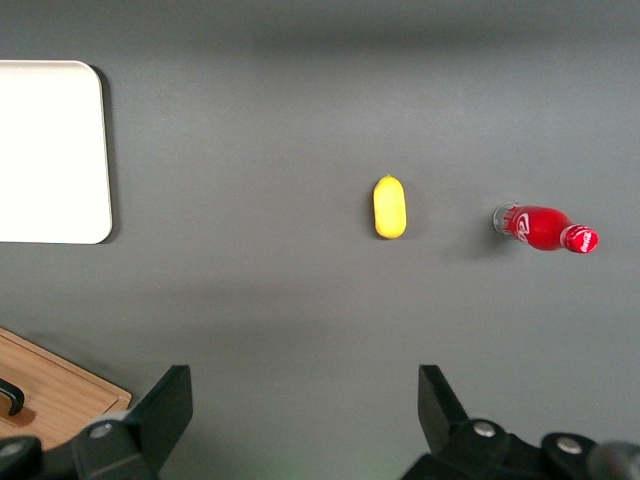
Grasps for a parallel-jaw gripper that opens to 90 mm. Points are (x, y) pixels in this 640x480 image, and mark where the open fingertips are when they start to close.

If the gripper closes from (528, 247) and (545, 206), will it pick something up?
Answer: No

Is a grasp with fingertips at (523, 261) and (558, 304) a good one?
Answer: No

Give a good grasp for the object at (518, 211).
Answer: [[558, 256], [575, 215]]

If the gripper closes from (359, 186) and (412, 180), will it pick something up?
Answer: Yes

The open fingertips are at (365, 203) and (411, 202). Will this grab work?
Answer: Yes

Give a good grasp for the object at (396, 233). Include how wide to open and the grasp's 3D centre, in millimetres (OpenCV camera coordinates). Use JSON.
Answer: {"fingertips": [[366, 208], [410, 205]], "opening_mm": 63, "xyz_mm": [91, -48, 548]}

